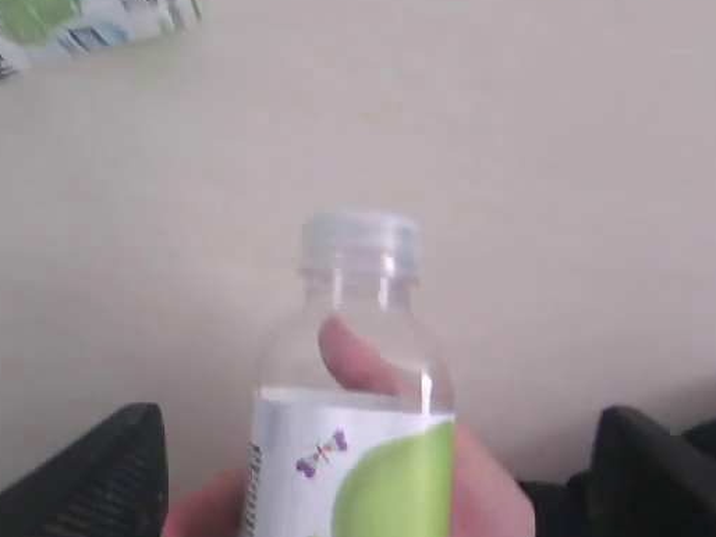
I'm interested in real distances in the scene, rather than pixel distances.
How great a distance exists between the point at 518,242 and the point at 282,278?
0.128 meters

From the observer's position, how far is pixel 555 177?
37.3cm

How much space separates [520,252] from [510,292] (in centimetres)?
2.3

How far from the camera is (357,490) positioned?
0.480 feet

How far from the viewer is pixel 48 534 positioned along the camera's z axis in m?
0.081

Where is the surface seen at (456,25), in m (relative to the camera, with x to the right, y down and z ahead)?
(0.054, -0.133, 0.376)

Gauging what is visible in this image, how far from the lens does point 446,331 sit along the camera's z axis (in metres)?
0.356

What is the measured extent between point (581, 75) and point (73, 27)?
0.857 ft

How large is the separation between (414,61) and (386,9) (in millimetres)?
32

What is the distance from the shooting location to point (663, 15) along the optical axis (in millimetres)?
392

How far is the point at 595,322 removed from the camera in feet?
1.201

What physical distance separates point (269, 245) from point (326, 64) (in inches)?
4.00

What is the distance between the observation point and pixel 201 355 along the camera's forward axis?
0.341 meters

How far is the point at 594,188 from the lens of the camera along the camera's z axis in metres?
0.375

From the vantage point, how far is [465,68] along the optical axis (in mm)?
374

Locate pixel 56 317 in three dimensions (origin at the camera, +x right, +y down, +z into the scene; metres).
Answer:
(-0.144, 0.024, 0.335)

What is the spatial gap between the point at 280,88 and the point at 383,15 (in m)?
0.070

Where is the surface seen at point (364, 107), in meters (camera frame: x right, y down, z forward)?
(0.003, -0.086, 0.365)
